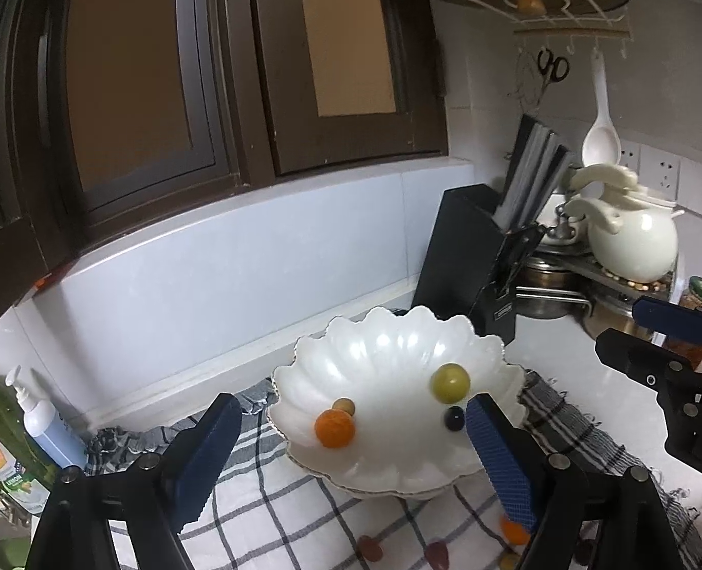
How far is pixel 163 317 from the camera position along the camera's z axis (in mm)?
345

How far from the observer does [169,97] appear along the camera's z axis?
36.7cm

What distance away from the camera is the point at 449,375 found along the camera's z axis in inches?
13.33

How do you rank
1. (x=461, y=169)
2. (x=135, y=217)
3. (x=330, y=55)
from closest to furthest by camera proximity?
(x=135, y=217) < (x=330, y=55) < (x=461, y=169)

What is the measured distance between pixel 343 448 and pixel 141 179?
18.55 inches

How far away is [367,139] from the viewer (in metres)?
0.482

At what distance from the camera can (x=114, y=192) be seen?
0.369 meters

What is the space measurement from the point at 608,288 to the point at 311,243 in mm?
448

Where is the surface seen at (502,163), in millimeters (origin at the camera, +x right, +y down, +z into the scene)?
(303, -252, 552)

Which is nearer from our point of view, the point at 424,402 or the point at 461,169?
the point at 424,402

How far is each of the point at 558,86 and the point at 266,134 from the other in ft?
1.570

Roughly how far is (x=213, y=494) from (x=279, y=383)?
0.511 feet

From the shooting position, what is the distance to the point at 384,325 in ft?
1.428

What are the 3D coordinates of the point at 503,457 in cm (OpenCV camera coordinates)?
(4.4, 4.9, 7.3)

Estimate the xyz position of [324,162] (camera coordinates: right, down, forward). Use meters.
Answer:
(-0.041, -0.189, 0.458)

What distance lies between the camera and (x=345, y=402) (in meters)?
0.347

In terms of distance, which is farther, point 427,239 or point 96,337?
point 427,239

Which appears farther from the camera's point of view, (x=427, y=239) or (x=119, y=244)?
(x=427, y=239)

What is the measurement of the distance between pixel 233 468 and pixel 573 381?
457mm

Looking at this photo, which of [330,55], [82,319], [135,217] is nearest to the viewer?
[82,319]

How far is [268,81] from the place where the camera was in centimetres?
36.6

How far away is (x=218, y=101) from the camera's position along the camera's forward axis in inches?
15.68

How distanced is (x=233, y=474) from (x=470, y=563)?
0.268m
